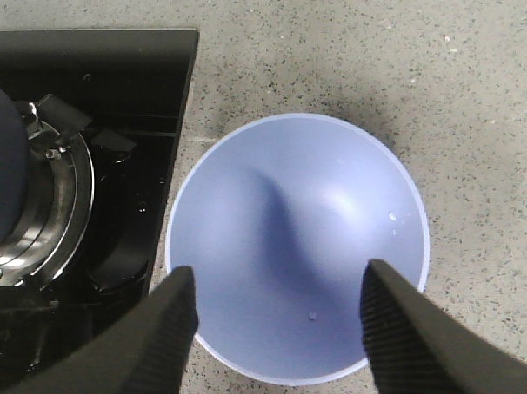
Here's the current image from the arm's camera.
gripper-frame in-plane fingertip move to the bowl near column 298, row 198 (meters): right: 0.014, down: 0.048
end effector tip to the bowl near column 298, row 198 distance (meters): 0.186
